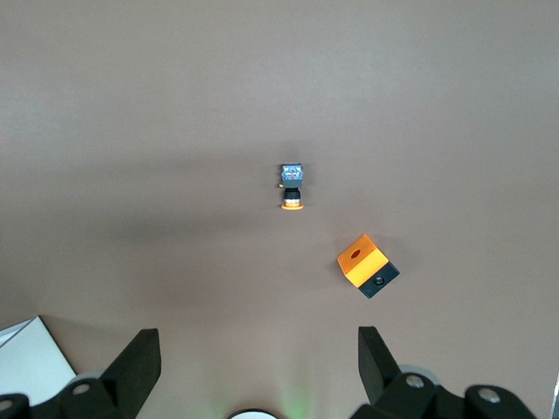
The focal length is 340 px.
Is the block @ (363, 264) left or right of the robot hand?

Right

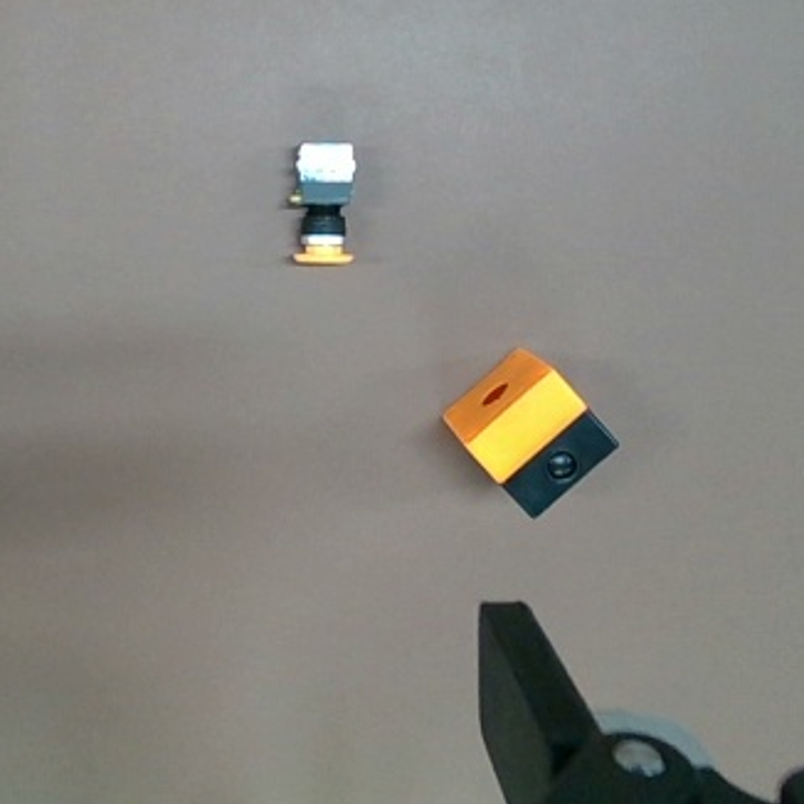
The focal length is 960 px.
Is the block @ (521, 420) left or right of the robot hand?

Right

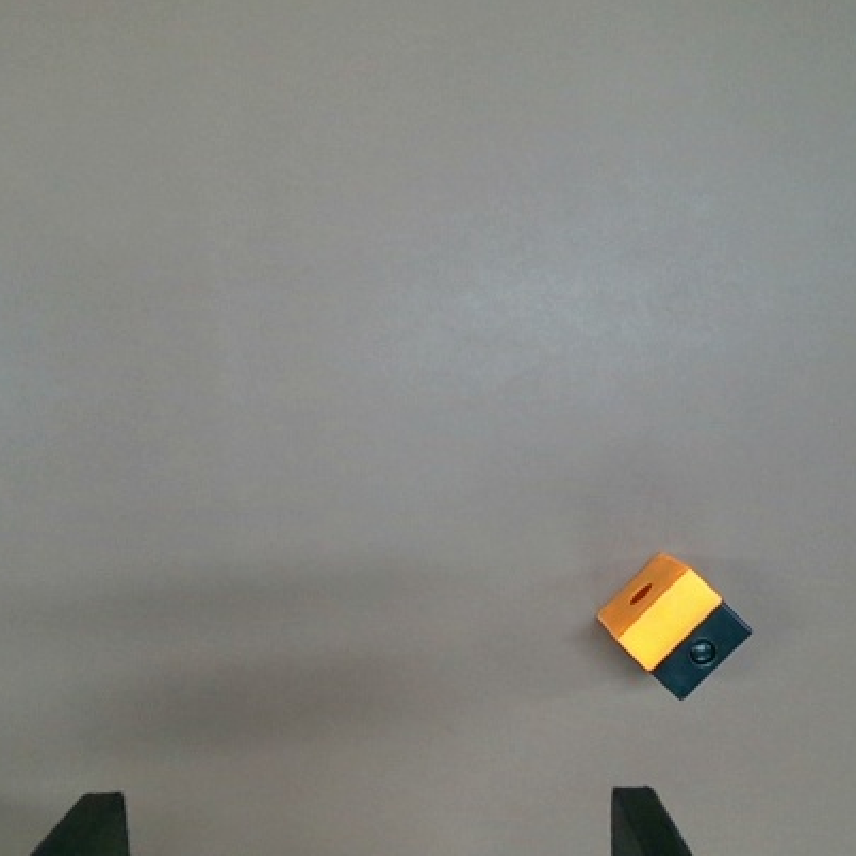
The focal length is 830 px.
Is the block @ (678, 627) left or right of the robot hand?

Right

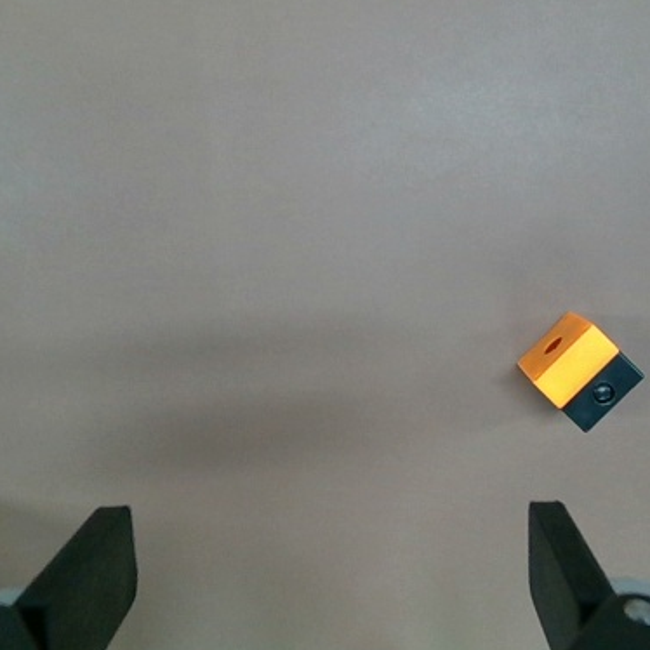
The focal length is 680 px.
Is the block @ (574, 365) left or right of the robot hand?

Right

